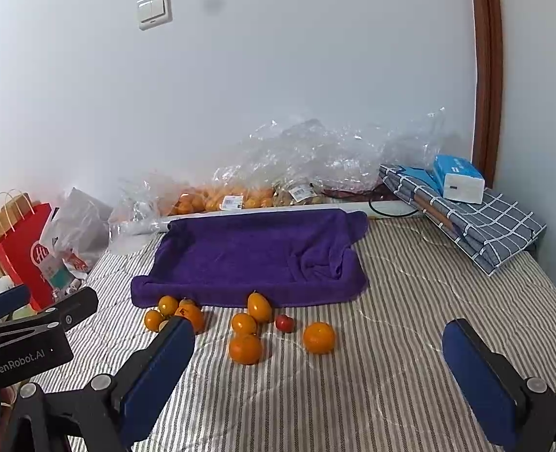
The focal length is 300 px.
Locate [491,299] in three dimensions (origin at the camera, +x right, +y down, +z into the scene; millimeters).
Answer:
(312, 109, 350)

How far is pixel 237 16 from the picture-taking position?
0.560 m

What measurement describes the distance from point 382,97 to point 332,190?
0.258 metres

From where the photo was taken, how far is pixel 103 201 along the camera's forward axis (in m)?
0.812

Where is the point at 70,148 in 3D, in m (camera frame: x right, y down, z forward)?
(-0.636, -0.232, 0.728)

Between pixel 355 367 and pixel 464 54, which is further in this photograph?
pixel 464 54

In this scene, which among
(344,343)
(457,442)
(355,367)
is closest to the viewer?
(457,442)

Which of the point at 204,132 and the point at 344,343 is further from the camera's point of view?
the point at 204,132

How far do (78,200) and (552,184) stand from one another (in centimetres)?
110.8

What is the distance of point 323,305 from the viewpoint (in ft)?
1.360

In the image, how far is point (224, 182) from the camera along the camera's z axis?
716 mm

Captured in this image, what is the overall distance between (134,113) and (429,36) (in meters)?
0.755

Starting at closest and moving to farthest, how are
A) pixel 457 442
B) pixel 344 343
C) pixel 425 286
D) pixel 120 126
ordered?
pixel 457 442 → pixel 344 343 → pixel 425 286 → pixel 120 126

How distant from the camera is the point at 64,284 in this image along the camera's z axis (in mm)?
792

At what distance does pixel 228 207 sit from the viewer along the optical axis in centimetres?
66.7

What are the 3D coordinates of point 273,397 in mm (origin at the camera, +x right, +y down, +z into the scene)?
(-10, 193, 300)

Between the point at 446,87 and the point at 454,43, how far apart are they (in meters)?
0.123

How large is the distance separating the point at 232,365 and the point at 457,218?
40.9cm

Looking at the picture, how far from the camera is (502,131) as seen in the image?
1.842 feet

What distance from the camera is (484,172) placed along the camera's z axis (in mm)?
654

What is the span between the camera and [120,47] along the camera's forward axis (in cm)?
59.1

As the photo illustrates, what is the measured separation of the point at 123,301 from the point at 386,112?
69.5 centimetres

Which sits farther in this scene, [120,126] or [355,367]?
[120,126]
